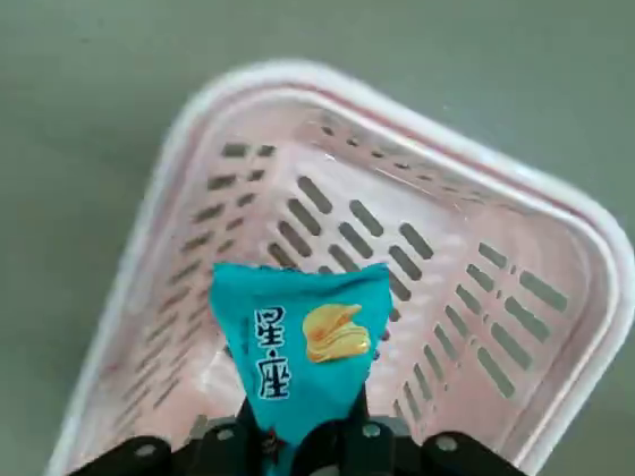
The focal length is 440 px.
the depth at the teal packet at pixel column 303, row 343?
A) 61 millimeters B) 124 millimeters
B)
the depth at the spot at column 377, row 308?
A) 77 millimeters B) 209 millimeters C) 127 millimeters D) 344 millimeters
C)
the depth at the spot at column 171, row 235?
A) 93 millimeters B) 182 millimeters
B)
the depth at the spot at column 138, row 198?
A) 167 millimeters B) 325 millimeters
B)
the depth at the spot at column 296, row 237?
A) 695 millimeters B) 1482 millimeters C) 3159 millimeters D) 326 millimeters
D)
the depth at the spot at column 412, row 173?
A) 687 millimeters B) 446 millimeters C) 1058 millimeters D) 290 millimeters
D)
